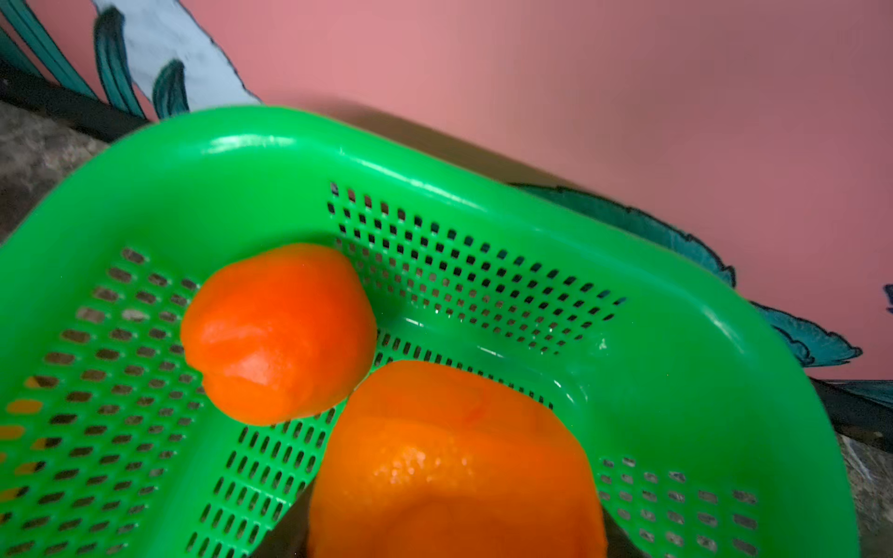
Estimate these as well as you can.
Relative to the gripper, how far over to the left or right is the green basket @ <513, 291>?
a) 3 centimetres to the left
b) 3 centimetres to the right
b)
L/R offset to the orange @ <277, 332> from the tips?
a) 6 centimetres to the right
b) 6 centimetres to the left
b)
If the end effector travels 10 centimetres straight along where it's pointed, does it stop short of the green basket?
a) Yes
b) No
b)
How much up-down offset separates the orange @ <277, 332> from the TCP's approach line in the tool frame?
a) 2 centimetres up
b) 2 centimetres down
a)
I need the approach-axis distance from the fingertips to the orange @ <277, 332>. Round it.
3 centimetres.
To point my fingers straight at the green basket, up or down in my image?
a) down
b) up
b)
